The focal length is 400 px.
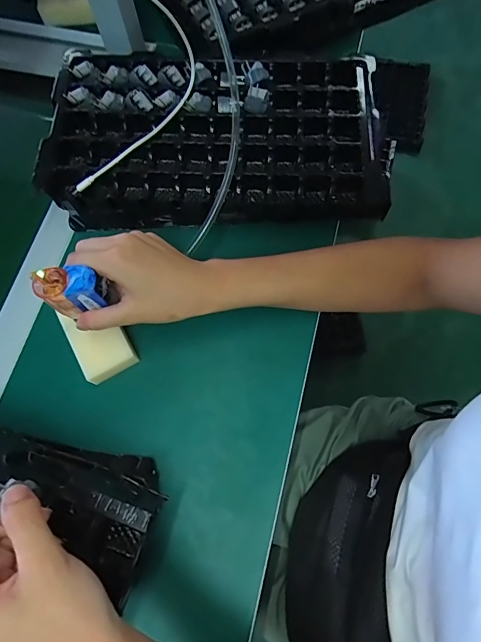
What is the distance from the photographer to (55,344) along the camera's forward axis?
41.8 centimetres

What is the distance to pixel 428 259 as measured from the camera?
1.226 feet

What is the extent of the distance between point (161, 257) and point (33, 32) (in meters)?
0.49

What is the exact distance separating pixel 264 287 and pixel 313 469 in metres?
0.24

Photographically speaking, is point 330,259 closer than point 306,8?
Yes

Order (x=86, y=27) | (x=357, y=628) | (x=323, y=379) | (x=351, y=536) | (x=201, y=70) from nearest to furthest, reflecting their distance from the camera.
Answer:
(x=357, y=628) < (x=351, y=536) < (x=201, y=70) < (x=86, y=27) < (x=323, y=379)

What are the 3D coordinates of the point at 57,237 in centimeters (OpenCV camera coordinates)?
(-21.6, -9.9, 47.0)

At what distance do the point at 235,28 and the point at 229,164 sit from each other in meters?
0.22

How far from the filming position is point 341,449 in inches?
19.19

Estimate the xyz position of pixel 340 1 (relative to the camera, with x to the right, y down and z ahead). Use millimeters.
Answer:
(125, -397, 496)

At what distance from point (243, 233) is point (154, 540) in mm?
336

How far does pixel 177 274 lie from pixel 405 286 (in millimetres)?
216

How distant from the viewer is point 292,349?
0.41m

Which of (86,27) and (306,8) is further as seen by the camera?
(86,27)

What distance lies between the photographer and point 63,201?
16.48 inches

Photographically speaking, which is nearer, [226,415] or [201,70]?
[226,415]

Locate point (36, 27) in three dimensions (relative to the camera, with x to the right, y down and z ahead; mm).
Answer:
(-297, -425, 580)

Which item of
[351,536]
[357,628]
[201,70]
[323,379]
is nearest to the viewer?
[357,628]

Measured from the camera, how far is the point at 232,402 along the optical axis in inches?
15.80

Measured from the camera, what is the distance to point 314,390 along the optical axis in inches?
48.32

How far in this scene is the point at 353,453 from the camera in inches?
18.41

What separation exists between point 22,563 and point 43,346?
0.23 meters

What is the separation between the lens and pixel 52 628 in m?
0.22
